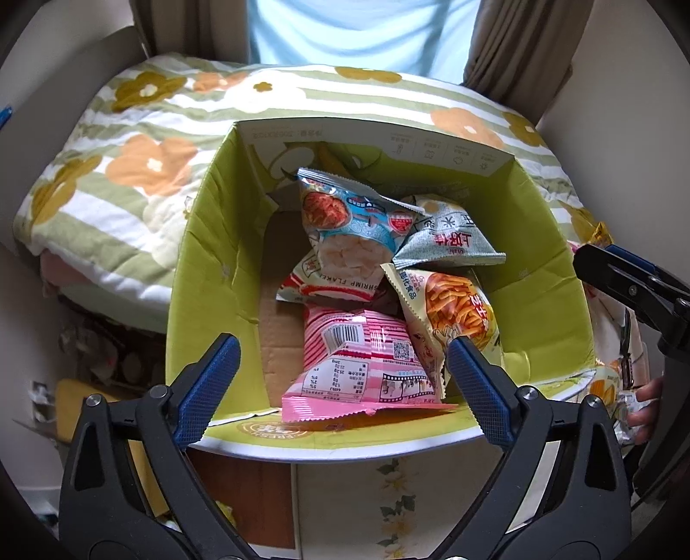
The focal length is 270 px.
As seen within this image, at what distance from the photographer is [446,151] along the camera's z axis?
248 mm

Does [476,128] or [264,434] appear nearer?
[264,434]

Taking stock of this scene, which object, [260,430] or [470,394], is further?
[260,430]

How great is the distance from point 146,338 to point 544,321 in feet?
3.474

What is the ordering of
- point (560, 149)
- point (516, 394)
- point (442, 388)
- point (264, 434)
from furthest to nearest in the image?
point (560, 149)
point (442, 388)
point (264, 434)
point (516, 394)

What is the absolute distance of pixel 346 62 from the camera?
3.570ft

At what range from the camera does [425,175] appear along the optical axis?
0.275 metres

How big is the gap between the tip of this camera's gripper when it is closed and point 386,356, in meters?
0.063

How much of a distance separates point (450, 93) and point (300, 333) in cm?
111.0

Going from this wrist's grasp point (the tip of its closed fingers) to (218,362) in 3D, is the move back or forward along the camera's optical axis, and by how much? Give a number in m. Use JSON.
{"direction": "back", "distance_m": 0.045}

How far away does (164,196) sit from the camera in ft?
1.646

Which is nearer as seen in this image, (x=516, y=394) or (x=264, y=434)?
(x=516, y=394)

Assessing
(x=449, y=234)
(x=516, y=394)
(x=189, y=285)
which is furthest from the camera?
(x=449, y=234)

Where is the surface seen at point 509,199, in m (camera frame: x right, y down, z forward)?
(0.184, -0.072, 0.251)

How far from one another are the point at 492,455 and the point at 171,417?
311 millimetres

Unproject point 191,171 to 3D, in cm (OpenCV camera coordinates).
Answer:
(-38.5, -23.2, 55.6)

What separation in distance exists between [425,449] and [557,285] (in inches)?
7.92

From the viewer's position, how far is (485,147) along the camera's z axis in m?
0.240

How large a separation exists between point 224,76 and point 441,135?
3.534 feet

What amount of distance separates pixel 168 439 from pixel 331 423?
118mm

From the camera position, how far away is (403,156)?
256 mm

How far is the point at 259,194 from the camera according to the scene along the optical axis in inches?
11.02

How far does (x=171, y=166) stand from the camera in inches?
21.59

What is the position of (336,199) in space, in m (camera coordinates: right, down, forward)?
(-0.008, -0.054, 0.219)

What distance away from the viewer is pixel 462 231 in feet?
0.766

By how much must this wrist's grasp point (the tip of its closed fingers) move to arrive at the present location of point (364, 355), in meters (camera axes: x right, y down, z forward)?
(0.013, 0.028, 0.043)

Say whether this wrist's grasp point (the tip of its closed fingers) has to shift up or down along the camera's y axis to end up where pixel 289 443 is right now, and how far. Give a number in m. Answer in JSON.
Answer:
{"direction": "down", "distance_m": 0.055}
